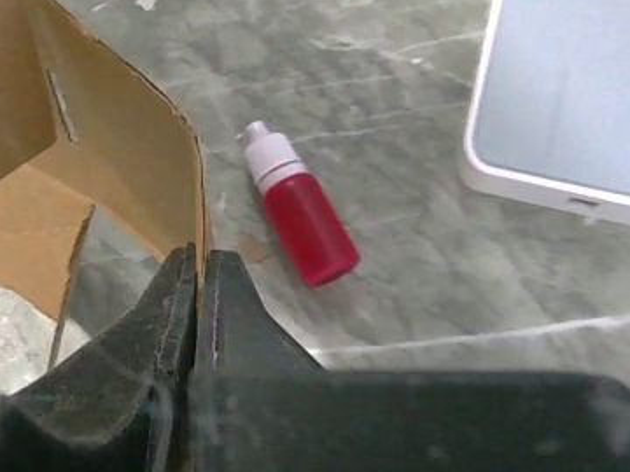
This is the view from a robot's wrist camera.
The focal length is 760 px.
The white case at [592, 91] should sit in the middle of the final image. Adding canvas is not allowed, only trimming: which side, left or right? left
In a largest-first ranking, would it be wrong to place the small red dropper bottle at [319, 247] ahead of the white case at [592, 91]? yes
